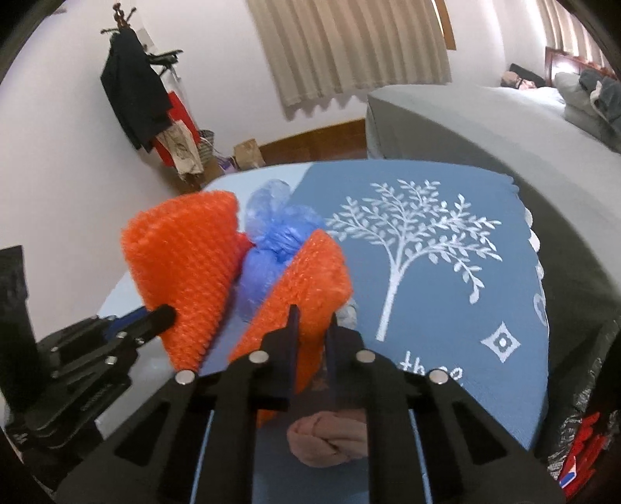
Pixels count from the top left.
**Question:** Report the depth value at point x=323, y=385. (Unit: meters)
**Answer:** Close to 0.147 m.

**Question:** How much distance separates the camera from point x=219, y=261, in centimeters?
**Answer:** The camera is 16.8 cm from point x=219, y=261.

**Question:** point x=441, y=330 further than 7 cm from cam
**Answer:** yes

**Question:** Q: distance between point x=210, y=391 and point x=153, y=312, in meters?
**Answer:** That's roughly 0.106 m.

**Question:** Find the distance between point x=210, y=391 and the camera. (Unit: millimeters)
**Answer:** Close to 66 mm.

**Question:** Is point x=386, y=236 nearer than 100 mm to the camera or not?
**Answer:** no

